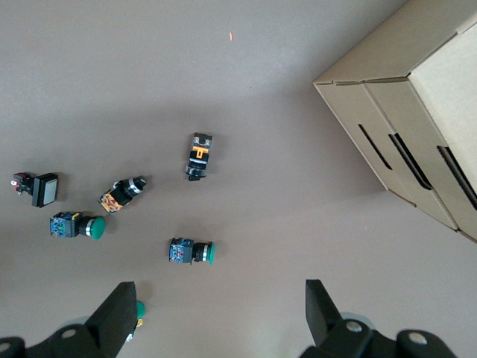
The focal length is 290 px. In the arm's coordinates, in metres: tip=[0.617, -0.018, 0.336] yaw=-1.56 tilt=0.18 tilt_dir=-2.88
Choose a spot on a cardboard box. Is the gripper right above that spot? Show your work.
Cardboard box: at (417, 118)
Where the gripper would land: (222, 158)
Gap right in the picture ≈ 0.178 m
Gap up in the picture ≈ 0.082 m
Picture right, in the arm's axes = (cos(yaw), sin(yaw)) = (cos(-1.56), sin(-1.56)) = (0.011, -1.000)
Picture up, in the arm's axes = (-sin(yaw), cos(yaw)) = (1.000, 0.011)
Move = gap right × picture right + gap up × picture up = 0.178 × (0.011, -1.000) + 0.082 × (1.000, 0.011) = (0.084, -0.177) m
Goal = tip + move = (0.617, -0.018) + (0.084, -0.177) = (0.701, -0.195) m
Distance to move = √(0.084² + (-0.177)²) = 0.196 m
Lined up (within 0.02 m)? 0.196 ≥ 0.02, so no
